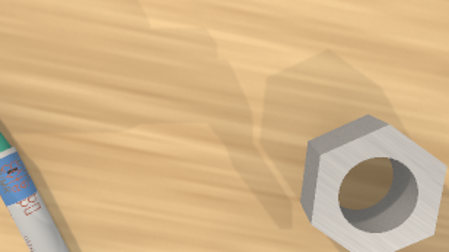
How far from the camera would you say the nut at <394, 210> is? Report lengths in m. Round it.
0.15 m
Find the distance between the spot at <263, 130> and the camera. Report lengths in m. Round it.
0.15 m
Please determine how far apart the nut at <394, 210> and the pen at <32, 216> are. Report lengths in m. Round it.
0.12 m
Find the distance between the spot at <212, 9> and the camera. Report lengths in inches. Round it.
6 in
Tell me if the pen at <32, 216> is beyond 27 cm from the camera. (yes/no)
no
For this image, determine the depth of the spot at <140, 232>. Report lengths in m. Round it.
0.16 m
